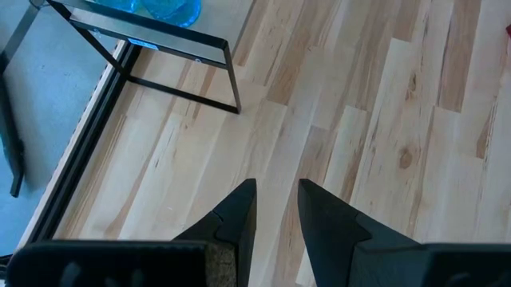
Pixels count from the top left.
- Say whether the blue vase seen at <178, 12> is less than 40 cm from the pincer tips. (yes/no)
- yes
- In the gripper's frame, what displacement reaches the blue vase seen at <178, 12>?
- left by 9.2 cm, up by 9.5 cm and forward by 20.0 cm
